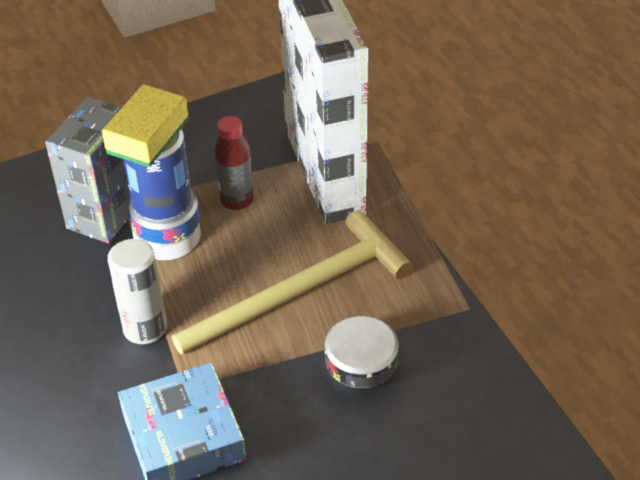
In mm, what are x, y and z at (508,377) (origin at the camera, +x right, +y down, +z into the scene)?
(219, 159, 1422)

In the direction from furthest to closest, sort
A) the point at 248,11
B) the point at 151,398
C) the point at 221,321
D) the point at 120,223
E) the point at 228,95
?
the point at 248,11, the point at 228,95, the point at 120,223, the point at 221,321, the point at 151,398

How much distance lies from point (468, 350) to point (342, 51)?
38.0cm

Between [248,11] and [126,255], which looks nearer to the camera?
[126,255]

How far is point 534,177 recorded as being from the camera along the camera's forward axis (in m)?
2.677

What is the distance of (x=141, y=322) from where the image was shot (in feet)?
4.695

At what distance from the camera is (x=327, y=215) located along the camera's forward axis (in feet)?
5.193

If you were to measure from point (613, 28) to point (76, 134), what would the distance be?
1.888m

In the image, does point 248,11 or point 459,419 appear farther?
point 248,11

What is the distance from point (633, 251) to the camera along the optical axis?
2.522 meters

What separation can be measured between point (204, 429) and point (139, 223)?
0.305 m

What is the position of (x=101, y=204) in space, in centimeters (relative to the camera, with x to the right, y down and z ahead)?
(-27.2, -4.4, 152.9)

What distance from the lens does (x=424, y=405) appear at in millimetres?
1397

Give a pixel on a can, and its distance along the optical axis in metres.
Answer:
(361, 351), 1.407 metres

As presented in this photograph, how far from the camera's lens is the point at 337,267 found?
4.972 ft

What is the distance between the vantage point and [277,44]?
9.887 ft

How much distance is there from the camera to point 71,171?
1.506 metres

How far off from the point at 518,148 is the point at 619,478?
0.860 m
